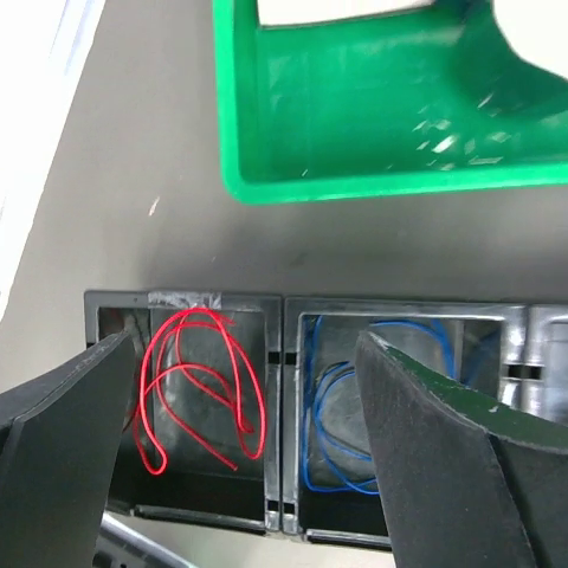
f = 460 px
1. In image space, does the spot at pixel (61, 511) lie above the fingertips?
No.
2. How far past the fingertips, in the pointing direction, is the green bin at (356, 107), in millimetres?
About 203 mm.
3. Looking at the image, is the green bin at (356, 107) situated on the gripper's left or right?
Right, that's it.
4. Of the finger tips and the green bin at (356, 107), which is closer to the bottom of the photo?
The finger tips are closer to the bottom edge than the green bin at (356, 107).
